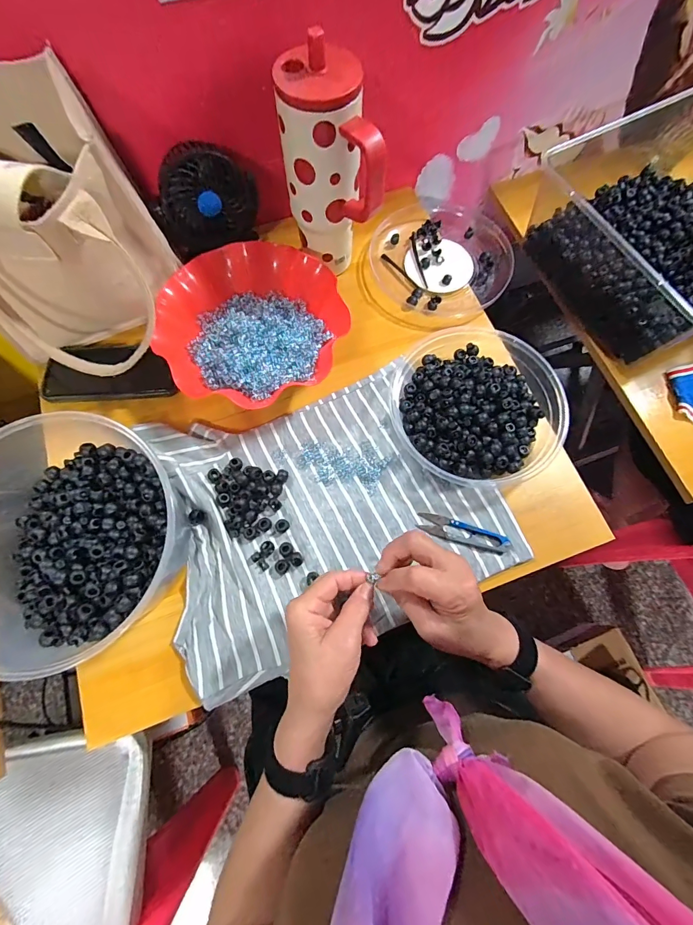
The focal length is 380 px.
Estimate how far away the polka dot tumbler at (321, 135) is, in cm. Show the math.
Edge pixels: (313, 26), (348, 266)
Real size: about 27.8 cm
Size in the image = sqrt((348 - 313)^2 + (266 - 26)^2) = 243 px
Distance from the camera = focal length * real size / size in the image = 380 * 27.8 / 243 = 43.5 cm
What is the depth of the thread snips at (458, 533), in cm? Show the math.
Edge pixels: (417, 514), (511, 545)
Real size: about 11.1 cm
Size in the image = sqrt((511 - 417)^2 + (545 - 514)^2) = 99 px
Distance from the camera = focal length * real size / size in the image = 380 * 11.1 / 99 = 42.6 cm
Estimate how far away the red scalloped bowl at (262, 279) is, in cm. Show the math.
Edge pixels: (153, 326), (350, 326)
Real size: about 24.8 cm
Size in the image = 350 - 153 = 197 px
Distance from the camera = focal length * real size / size in the image = 380 * 24.8 / 197 = 47.8 cm
